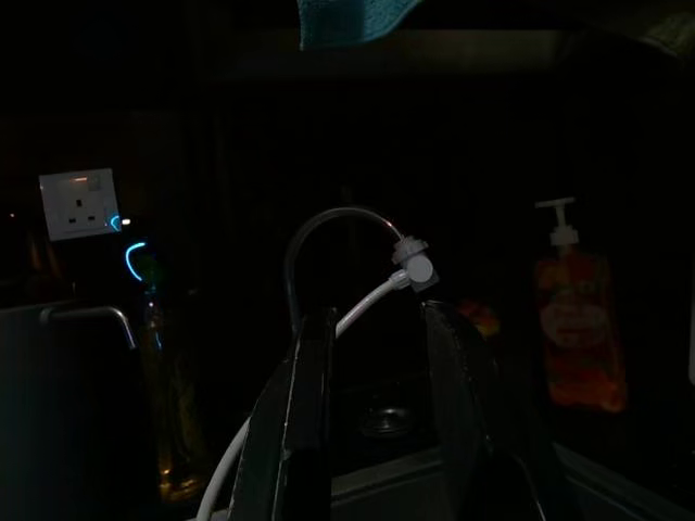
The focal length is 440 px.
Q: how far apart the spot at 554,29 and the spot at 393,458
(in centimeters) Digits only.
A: 62.4
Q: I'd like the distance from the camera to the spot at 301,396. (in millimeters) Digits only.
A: 71
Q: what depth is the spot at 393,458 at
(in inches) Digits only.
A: 20.8
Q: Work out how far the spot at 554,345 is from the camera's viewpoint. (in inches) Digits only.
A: 22.1
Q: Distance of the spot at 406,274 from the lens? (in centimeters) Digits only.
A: 49.2
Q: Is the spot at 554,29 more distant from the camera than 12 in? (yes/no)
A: yes
